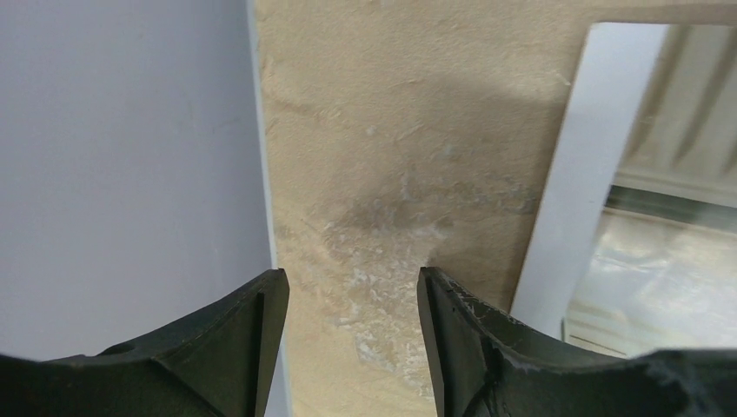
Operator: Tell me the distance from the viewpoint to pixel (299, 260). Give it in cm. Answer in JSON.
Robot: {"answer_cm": 19}
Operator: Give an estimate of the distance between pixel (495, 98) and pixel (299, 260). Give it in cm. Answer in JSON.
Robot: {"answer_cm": 12}
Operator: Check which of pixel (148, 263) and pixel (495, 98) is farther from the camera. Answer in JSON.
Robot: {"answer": "pixel (148, 263)"}
